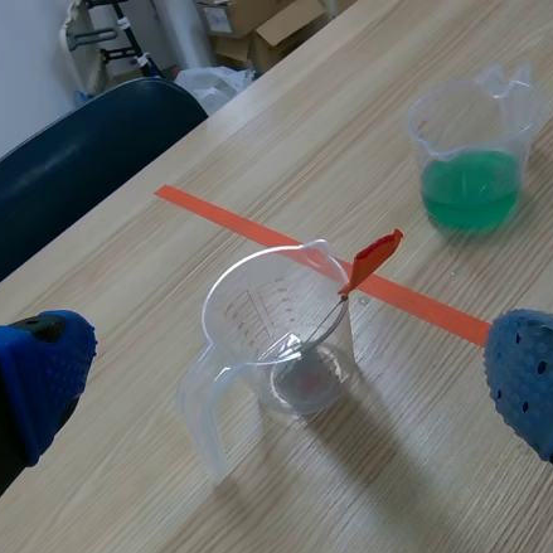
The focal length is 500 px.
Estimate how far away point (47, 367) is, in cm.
9.5
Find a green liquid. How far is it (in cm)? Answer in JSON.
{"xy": [469, 189], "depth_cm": 37.1}
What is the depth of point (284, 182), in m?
0.523
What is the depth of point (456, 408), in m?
0.310
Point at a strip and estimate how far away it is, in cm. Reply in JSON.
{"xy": [461, 324], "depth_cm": 34.7}
